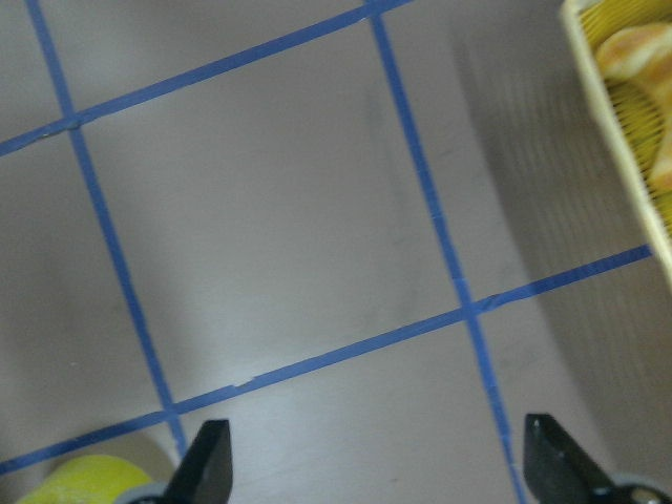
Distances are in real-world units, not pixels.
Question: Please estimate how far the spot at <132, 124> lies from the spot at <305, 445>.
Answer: Around 28.0 cm.

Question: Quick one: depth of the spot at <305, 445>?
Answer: It's about 38.2 cm away.

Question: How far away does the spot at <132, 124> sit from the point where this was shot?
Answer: I'd estimate 36.8 cm.

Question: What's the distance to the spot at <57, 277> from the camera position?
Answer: It's about 37.7 cm away.

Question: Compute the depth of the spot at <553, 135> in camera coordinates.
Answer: Roughly 36.0 cm.

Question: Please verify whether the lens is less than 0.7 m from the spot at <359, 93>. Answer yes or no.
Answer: yes

